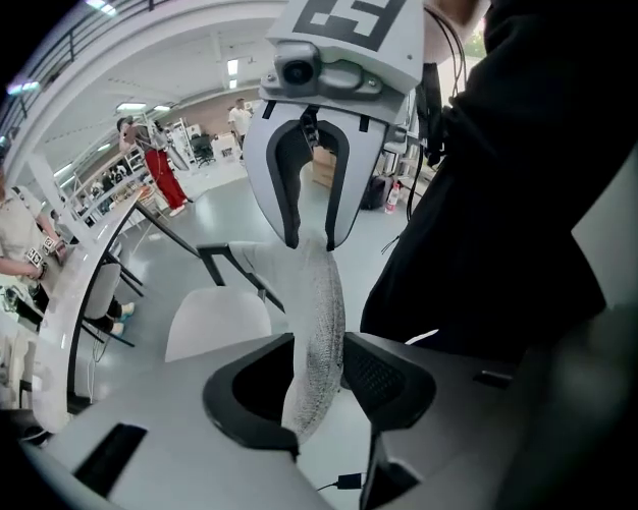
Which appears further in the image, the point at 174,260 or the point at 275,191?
the point at 174,260

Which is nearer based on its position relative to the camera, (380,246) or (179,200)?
(380,246)

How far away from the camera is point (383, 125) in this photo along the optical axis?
0.259 ft

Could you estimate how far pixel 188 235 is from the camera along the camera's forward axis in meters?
1.48

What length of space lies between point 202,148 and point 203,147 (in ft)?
0.17

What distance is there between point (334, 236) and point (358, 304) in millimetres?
968

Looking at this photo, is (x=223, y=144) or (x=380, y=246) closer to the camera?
(x=380, y=246)

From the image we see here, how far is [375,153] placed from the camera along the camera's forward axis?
0.09 meters

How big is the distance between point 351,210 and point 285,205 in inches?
1.74

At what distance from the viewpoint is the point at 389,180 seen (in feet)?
4.22

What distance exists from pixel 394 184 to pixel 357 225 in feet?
1.84

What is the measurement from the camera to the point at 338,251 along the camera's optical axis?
1.26m

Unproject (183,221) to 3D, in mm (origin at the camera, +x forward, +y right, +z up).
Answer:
(1655, -1815, 464)

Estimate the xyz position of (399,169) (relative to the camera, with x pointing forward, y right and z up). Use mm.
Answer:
(1776, 1066, 1149)

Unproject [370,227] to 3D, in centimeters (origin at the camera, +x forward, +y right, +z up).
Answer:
(143.1, 49.6, 26.7)

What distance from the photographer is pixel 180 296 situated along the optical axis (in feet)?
3.13

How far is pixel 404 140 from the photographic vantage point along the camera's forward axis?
1.36 meters

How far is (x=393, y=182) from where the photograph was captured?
1338 millimetres

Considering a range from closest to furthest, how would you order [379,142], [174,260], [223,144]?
[379,142]
[174,260]
[223,144]

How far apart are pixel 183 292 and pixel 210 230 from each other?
830 mm

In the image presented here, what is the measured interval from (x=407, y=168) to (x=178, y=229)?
10.238 feet

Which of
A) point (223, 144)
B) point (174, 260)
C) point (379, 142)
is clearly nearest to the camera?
point (379, 142)

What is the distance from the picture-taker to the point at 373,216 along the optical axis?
1537mm
